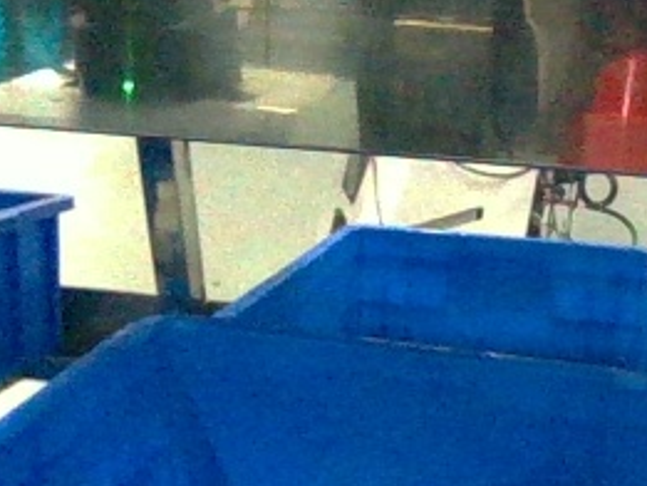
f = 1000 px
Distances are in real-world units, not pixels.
dist pixel (504, 328) to pixel (268, 308): 30 cm
pixel (598, 276) behind pixel (105, 430) (depth): 39 cm
pixel (402, 308) distance from viewpoint: 100 cm
closer one (pixel (504, 328), pixel (268, 308)): pixel (268, 308)
deeper object, pixel (467, 328) vs pixel (216, 462): pixel (467, 328)
distance from pixel (105, 430) to pixel (467, 328): 50 cm
